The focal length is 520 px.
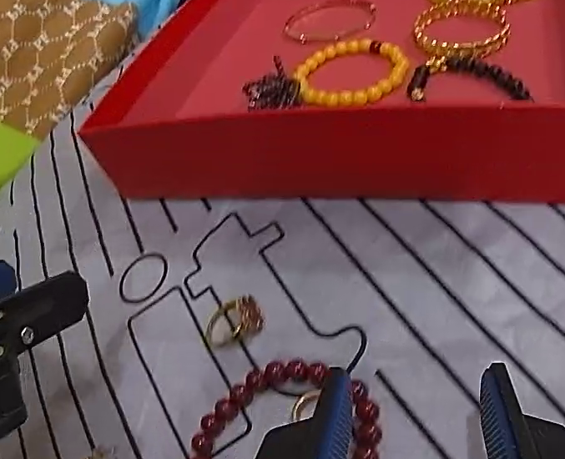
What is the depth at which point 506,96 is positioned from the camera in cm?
22.7

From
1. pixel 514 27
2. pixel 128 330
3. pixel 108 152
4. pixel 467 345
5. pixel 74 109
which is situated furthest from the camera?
pixel 74 109

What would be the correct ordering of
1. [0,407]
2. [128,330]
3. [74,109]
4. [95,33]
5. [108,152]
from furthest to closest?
[95,33], [74,109], [108,152], [128,330], [0,407]

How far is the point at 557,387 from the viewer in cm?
13.8

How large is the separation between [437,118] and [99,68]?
0.330 m

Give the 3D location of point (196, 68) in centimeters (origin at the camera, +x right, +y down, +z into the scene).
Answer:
(-5.8, -10.1, 31.7)

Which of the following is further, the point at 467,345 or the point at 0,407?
the point at 467,345

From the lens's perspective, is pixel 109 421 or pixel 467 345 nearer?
pixel 467 345

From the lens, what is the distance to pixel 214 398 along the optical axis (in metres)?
0.180

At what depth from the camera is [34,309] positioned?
0.499 ft

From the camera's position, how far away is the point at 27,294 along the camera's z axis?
0.155m

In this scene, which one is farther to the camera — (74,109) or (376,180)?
(74,109)

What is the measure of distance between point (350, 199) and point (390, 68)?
9.6 cm

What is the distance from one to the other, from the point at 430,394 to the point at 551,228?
3.10 inches

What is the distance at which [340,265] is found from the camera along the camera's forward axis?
196 millimetres

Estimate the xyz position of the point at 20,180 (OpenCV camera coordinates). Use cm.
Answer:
(-18.3, -3.4, 32.4)

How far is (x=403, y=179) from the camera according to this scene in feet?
0.638

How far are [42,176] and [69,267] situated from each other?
0.097 metres

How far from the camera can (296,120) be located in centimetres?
18.6

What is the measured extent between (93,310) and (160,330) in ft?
0.142

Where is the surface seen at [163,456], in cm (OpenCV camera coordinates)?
(-4.7, 7.9, 17.2)

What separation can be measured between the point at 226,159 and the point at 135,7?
0.931ft

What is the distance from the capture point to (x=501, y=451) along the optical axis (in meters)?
0.085
